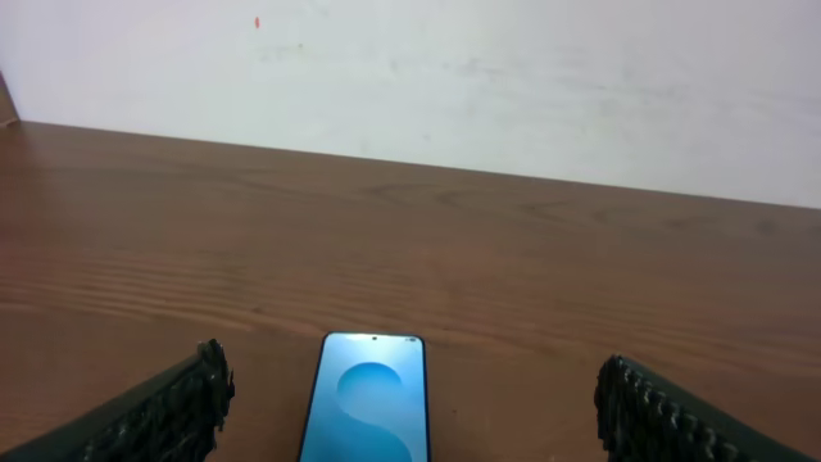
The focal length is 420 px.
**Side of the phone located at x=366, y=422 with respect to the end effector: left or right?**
left

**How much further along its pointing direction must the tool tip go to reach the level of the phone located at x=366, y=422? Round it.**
10 centimeters

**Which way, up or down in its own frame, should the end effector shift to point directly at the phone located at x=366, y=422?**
down

